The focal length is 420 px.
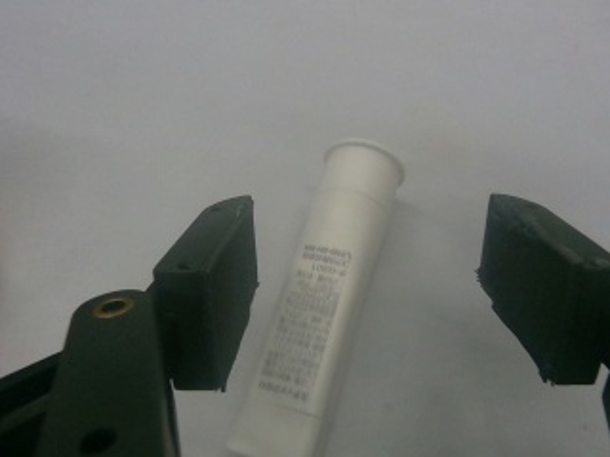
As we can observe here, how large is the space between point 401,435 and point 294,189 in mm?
86

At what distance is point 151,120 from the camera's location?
7.08 inches

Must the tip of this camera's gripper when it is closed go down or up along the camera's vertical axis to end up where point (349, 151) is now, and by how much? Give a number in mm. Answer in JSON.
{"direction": "up", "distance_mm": 30}

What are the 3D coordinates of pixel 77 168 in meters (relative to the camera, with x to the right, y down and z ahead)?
(-0.089, -0.024, 0.171)

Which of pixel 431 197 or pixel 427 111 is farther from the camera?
pixel 427 111

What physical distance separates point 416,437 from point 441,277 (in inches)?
1.81

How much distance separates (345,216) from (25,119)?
159 mm

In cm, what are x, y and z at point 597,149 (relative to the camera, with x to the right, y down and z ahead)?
(10.6, -2.9, 14.1)

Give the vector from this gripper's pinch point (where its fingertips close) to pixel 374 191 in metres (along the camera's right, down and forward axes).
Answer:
(0.002, -0.017, 0.007)

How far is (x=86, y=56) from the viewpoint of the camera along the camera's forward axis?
0.692ft

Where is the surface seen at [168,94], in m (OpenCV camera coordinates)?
(-0.059, -0.059, 0.188)

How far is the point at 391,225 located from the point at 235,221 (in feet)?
0.212

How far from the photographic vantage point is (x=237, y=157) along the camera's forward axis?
163mm

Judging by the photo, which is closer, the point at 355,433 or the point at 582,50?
the point at 355,433

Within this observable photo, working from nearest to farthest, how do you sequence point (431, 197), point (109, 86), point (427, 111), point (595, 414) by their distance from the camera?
point (595, 414)
point (431, 197)
point (427, 111)
point (109, 86)

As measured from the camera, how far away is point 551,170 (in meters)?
0.139

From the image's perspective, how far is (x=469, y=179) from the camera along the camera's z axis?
0.466 feet

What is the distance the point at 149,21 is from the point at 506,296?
8.63 inches

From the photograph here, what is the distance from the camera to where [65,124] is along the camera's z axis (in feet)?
0.608

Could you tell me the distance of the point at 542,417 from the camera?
10.0cm

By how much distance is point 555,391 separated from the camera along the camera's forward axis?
4.06 inches

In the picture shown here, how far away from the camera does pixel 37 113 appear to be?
19.2 cm

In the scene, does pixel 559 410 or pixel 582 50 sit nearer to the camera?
pixel 559 410

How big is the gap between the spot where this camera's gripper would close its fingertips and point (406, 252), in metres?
0.024

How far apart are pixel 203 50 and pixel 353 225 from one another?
13.7 cm

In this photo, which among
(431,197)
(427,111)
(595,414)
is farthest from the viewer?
(427,111)

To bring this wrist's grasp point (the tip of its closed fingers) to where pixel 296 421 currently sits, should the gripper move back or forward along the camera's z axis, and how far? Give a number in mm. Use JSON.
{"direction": "back", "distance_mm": 20}
